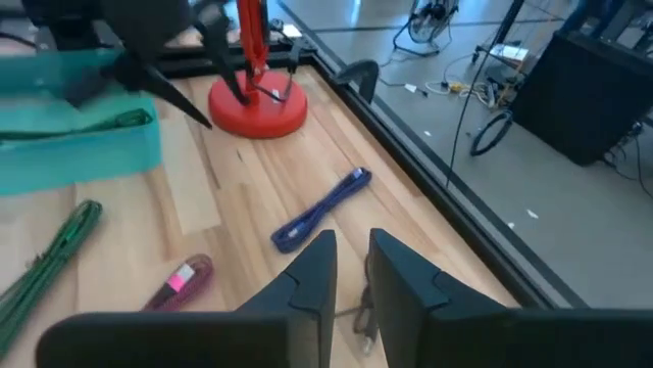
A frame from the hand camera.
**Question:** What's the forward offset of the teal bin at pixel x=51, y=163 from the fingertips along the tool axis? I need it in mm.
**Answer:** 228 millimetres.

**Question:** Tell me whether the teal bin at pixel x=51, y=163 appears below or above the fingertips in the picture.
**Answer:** In the picture, the teal bin at pixel x=51, y=163 is above the fingertips.

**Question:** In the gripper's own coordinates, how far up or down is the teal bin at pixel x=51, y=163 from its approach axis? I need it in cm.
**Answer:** It's 4.0 centimetres down.

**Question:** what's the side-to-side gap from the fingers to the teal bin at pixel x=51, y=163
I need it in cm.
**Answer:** Probably 29.1 centimetres to the left.

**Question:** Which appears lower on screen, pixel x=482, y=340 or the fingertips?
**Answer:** Pixel x=482, y=340 is lower in the 2D image.

